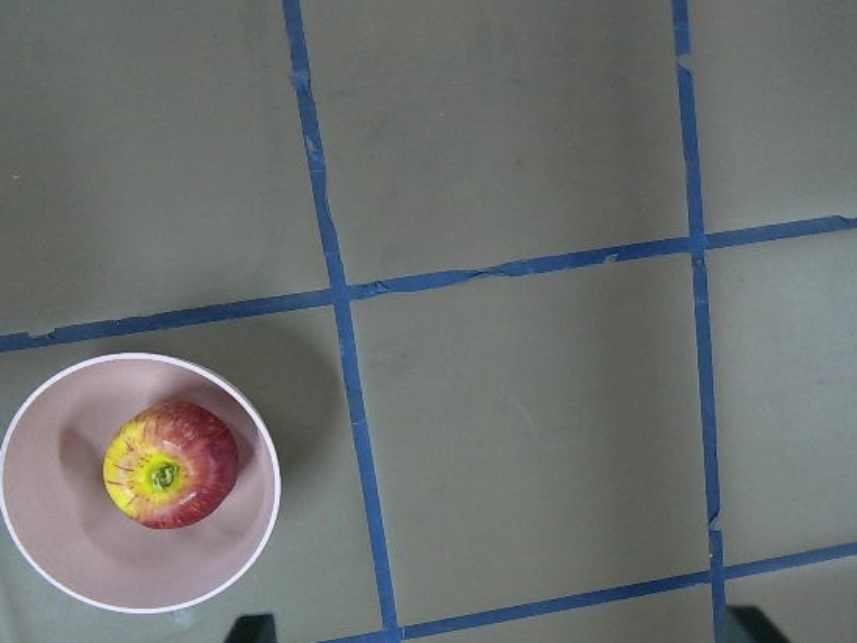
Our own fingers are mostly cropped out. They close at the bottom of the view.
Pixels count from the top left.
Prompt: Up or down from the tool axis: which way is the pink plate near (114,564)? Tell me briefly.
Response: Move down.

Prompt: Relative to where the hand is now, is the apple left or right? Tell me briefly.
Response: Left for the apple.

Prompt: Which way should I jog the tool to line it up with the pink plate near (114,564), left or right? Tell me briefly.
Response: Left, no doubt.

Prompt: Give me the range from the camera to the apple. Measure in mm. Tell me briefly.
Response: Depth: 403 mm.

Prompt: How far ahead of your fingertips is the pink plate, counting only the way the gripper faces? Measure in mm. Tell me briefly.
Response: Looks like 265 mm.

